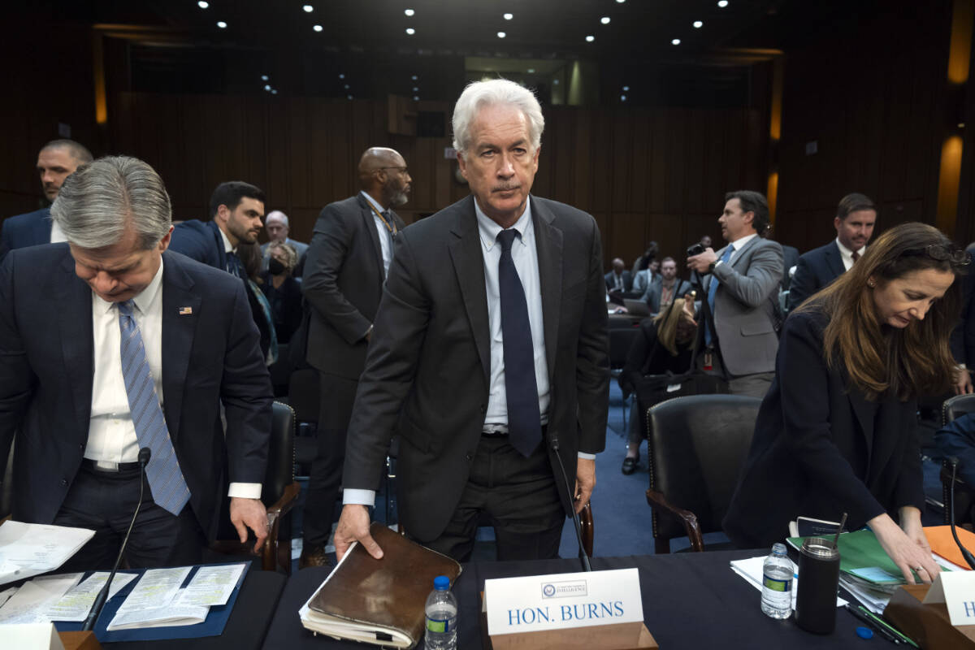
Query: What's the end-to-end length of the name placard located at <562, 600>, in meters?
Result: 0.3 m.
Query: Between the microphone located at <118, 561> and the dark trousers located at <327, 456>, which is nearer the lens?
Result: The microphone.
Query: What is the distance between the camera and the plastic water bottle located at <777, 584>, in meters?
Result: 1.8 m.
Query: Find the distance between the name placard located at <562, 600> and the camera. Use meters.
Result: 1.6 m.
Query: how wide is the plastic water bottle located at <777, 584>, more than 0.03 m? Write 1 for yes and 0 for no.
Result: 1
